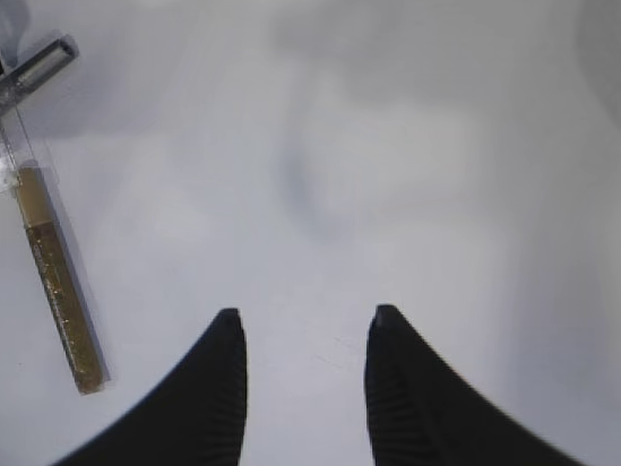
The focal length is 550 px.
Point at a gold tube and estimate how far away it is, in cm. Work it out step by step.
Position in the image: (42, 235)
Edge pixels: (22, 168), (92, 391)
Size in pixels = √((92 - 22)² + (391 - 168)²) = 234 px
Physical size ≈ 12.9 cm
Distance = focal length · physical size / size in pixels = 550 · 12.9 / 234 = 30.3 cm
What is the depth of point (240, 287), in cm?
30.5
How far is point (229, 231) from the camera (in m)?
0.30
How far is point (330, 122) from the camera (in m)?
0.29
